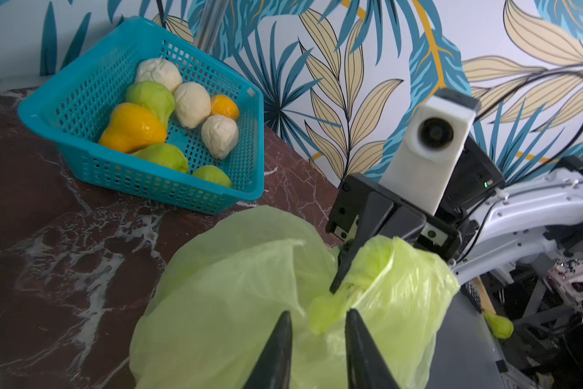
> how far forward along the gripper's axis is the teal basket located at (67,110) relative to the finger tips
223 millimeters or so.
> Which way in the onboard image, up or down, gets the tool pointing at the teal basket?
It's up.
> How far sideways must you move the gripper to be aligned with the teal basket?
Around 305 millimeters to the left.
